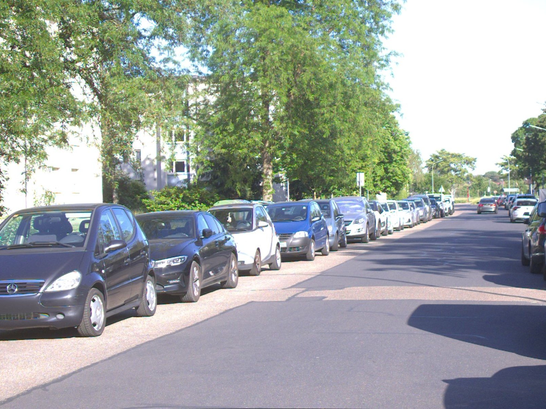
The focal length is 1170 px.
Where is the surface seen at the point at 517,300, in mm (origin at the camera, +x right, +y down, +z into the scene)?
(3596, 1405, 17251)

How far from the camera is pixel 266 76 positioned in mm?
67983

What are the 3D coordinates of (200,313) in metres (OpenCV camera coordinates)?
(-1.00, 1.49, 16.14)

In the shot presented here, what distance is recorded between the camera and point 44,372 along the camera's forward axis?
10.7 m

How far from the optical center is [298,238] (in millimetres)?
29662

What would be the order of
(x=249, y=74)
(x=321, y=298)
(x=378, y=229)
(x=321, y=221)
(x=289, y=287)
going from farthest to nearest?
(x=249, y=74) → (x=378, y=229) → (x=321, y=221) → (x=289, y=287) → (x=321, y=298)

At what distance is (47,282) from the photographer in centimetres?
1340

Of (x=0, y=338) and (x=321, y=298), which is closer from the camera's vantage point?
(x=0, y=338)

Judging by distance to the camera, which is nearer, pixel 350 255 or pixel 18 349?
pixel 18 349

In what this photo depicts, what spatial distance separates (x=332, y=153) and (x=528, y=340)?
60.0m

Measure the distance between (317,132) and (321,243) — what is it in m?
48.7

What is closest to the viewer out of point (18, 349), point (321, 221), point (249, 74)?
point (18, 349)

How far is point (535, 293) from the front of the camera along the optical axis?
1839 centimetres

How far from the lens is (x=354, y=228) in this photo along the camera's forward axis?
3689 centimetres

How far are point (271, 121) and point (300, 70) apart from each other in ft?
13.7

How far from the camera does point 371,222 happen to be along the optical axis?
39.9 meters

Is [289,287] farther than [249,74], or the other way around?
[249,74]

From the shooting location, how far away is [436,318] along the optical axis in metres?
14.7

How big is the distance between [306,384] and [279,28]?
5615cm

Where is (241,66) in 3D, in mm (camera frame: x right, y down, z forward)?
(-1852, -8078, 68995)

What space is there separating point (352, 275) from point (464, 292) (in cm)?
481

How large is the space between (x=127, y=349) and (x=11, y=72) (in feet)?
53.3

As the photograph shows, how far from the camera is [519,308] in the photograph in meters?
16.1
